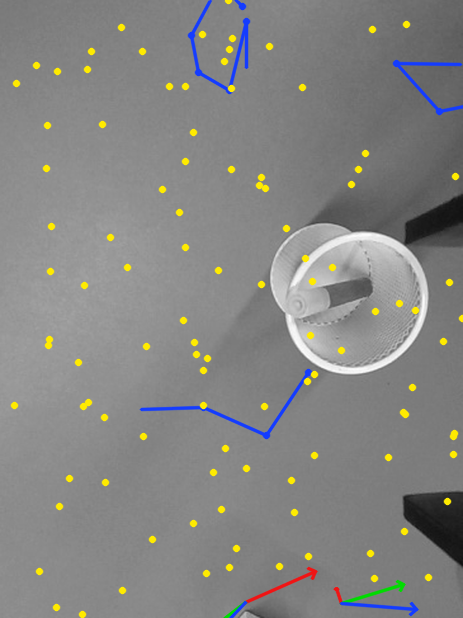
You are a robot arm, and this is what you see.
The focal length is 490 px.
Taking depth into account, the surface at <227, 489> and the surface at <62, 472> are 0.144 m apart.
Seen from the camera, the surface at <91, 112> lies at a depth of 0.351 m.
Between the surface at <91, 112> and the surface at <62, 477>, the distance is 0.294 m.
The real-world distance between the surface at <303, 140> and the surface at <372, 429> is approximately 0.252 m.
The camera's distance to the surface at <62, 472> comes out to 0.420 m.
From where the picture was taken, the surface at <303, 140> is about 0.365 m away.
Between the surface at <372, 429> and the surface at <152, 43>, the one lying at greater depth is the surface at <372, 429>.
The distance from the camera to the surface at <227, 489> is 0.437 m.
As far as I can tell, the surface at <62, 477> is 0.422 m from the camera.
